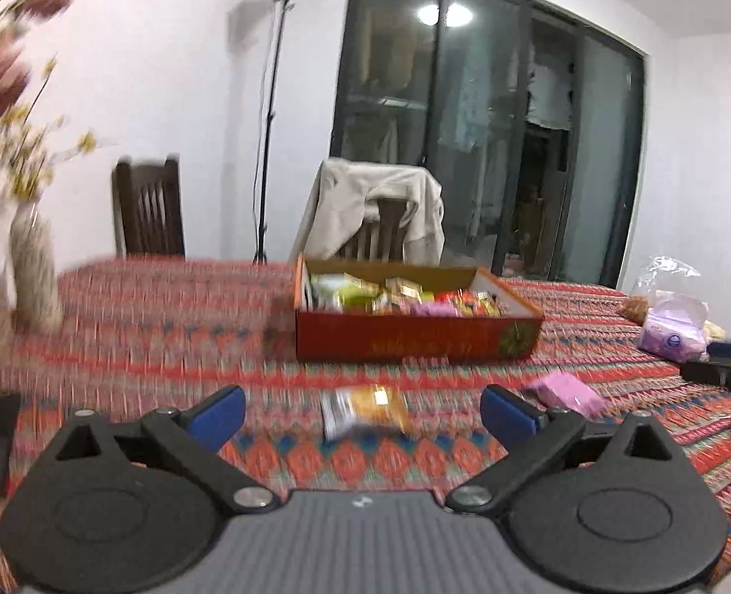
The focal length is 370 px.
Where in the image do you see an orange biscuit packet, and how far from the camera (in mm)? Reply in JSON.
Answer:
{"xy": [364, 407], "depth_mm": 347}

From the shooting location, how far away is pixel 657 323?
0.537 meters

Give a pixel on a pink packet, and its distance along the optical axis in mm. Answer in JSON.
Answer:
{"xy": [565, 392], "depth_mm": 383}

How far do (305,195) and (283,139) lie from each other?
0.334m

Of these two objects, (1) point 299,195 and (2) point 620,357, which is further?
(1) point 299,195

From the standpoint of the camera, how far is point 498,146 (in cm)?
247.6

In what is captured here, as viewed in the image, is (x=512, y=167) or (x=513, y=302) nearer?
(x=513, y=302)

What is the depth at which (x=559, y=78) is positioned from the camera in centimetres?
256.0

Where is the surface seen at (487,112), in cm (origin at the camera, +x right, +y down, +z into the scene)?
(90.4, -135.6, 242.3)

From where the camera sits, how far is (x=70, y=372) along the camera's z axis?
327mm

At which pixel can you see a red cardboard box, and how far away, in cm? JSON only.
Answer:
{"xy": [417, 338], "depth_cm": 45.1}

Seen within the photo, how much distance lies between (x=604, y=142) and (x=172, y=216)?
279.2 cm

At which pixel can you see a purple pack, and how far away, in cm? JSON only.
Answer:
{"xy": [674, 323], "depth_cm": 52.0}

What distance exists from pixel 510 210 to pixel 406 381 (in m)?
2.219

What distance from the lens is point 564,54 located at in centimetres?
223.7

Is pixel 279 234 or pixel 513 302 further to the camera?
pixel 279 234

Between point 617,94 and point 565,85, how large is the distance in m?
0.624

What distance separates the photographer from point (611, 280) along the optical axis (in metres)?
2.555

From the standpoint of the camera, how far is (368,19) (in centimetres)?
183.3

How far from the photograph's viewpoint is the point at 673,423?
1.136 ft

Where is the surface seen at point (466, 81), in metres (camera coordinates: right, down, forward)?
(0.723, -1.532, 2.280)
